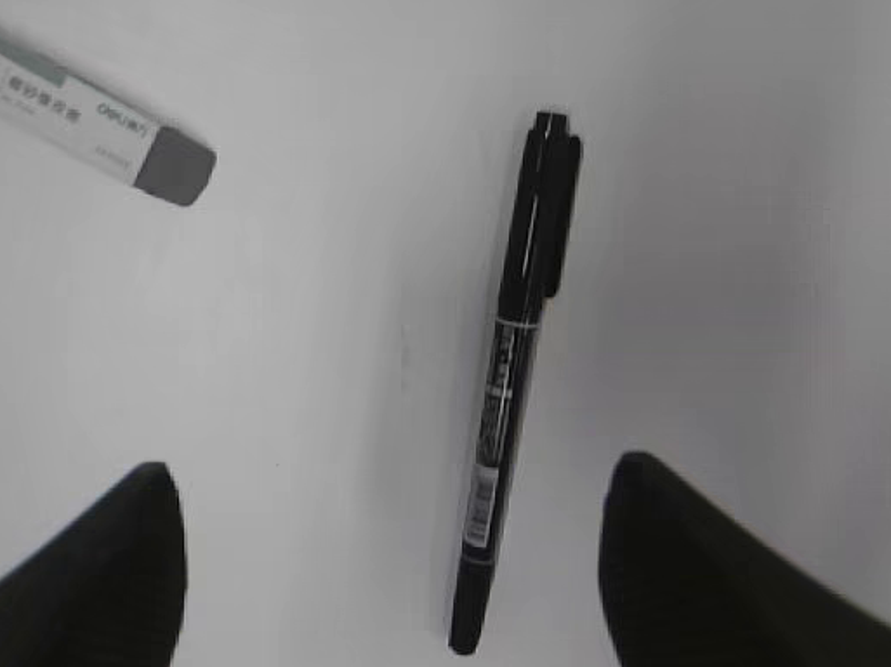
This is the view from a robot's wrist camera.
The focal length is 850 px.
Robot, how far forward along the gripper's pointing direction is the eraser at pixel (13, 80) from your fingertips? roughly 10.0 cm
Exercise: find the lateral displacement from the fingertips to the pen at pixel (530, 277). 3.3 cm to the right
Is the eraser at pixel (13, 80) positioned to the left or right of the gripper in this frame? left
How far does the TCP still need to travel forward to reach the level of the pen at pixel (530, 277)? roughly 8.9 cm
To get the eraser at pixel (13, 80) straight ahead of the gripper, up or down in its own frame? up
